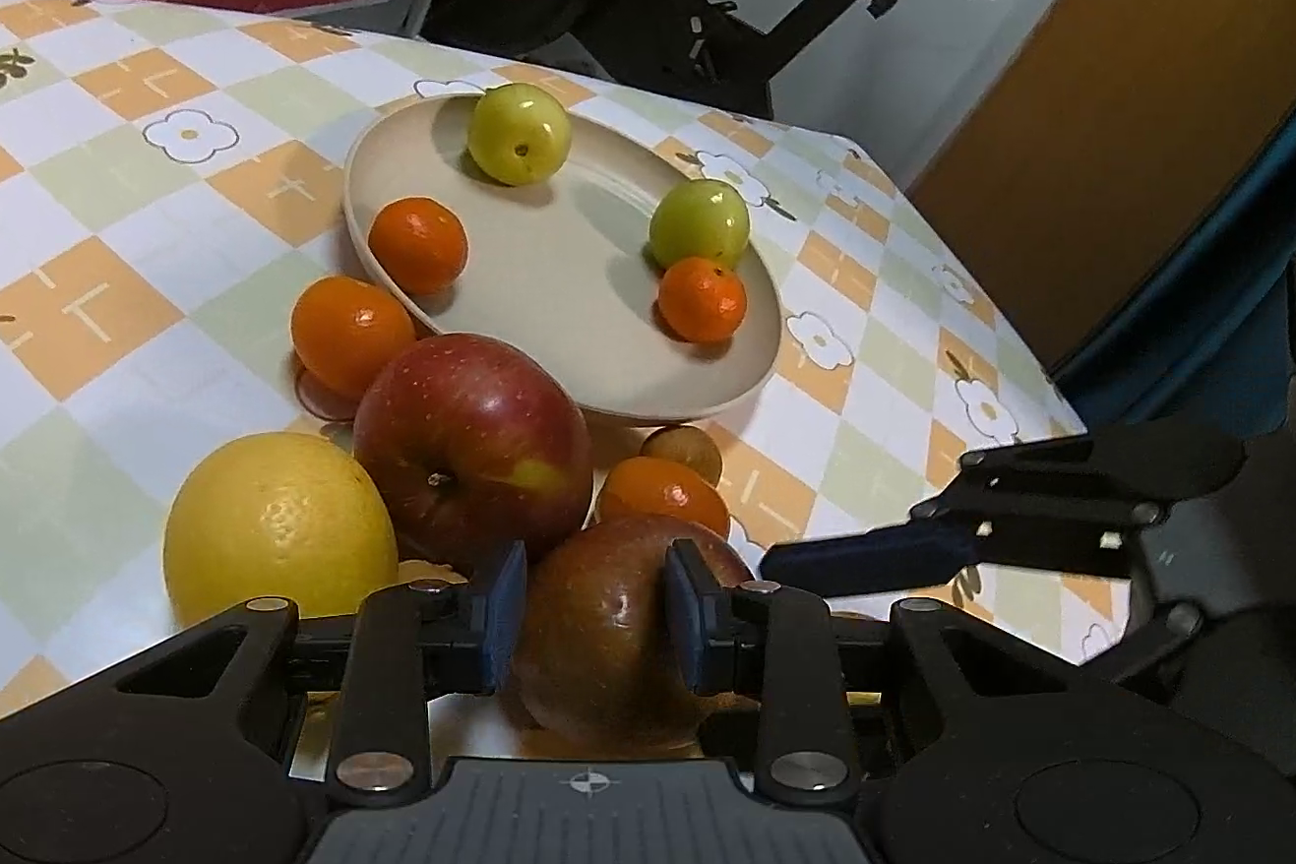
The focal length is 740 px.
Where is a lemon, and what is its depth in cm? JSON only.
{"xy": [275, 513], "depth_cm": 14.1}
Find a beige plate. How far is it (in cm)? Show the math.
Position in the image: (559, 277)
Endpoints: (356, 145), (776, 358)
Span in pixels = sqrt((776 - 356)^2 + (358 - 145)^2) = 471 px
Real span ≈ 19.3 cm
Depth = focal length * real span / span in pixels = 740 * 19.3 / 471 = 30.3 cm
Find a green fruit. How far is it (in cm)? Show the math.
Position in the image: (702, 219)
Endpoints: (650, 223), (749, 223)
Span in pixels = 749 - 650 = 99 px
Real span ≈ 4.5 cm
Depth = focal length * real span / span in pixels = 740 * 4.5 / 99 = 33.6 cm
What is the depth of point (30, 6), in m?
0.29
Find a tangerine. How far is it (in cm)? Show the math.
Position in the image: (417, 237)
Endpoints: (383, 207), (455, 279)
Span in pixels = sqrt((455 - 383)^2 + (279 - 207)^2) = 102 px
Real span ≈ 3.7 cm
Depth = focal length * real span / span in pixels = 740 * 3.7 / 102 = 26.8 cm
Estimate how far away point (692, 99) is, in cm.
123.9
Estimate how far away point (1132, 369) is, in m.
0.79
